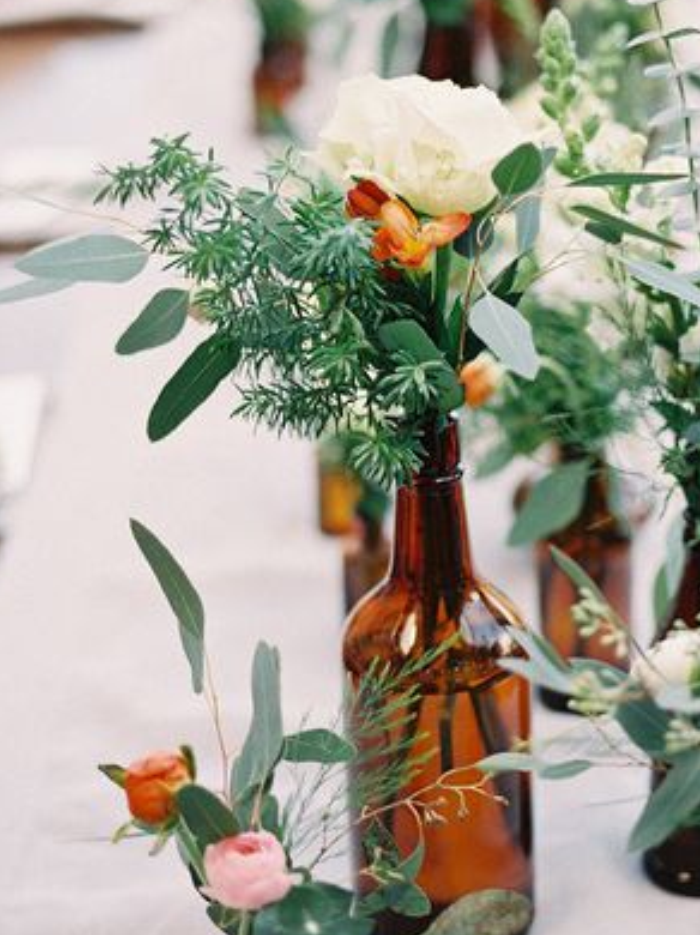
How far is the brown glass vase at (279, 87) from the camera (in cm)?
217.4
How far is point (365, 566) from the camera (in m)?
1.322
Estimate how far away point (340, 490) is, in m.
1.493
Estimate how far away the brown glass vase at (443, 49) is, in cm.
197.0
